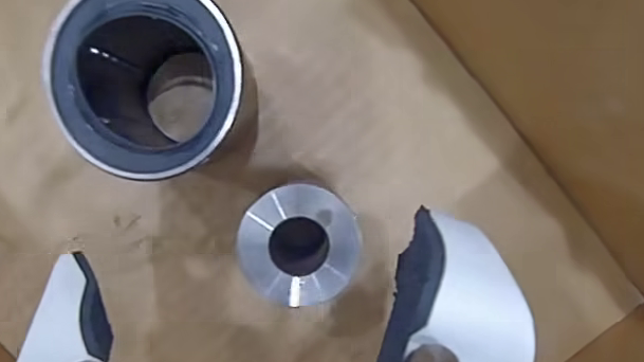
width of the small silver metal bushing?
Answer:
0.036 m
